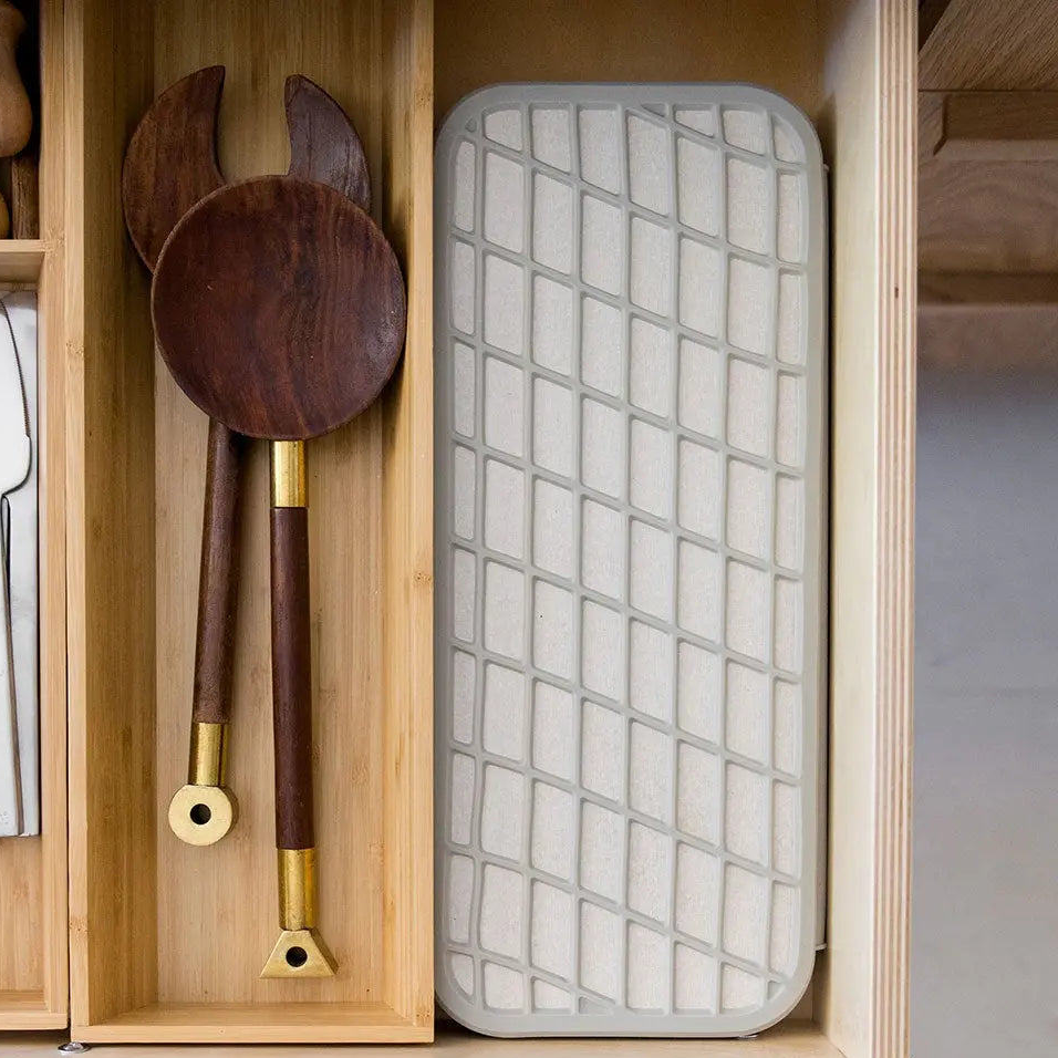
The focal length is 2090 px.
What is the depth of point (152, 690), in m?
0.907
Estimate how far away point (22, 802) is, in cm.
89.3
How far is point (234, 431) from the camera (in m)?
0.872
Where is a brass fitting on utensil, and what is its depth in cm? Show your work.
Position in the image: (298, 922)
Edge pixels: (294, 850), (300, 976)
Size in the image = sqrt((300 - 294)**2 + (976 - 850)**2) = 126 px
Actual size ~ 5.4 cm
Distance from the camera = focal length * actual size / size in the image = 2090 * 5.4 / 126 = 89.6 cm
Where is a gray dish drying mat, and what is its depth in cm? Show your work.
Position in the image: (629, 557)
Edge pixels: (629, 91), (629, 1030)
Size in the image = 1030 - 91 = 939 px
Actual size ~ 38.6 cm
Distance from the camera = focal length * actual size / size in the image = 2090 * 38.6 / 939 = 85.9 cm
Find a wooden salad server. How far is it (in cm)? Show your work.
Position in the image: (283, 379)
Edge pixels: (271, 176), (301, 971)
Size in the image = sqrt((301 - 271)**2 + (971 - 176)**2) = 796 px
Actual size ~ 32.7 cm
Distance from the camera = focal length * actual size / size in the image = 2090 * 32.7 / 796 = 85.9 cm
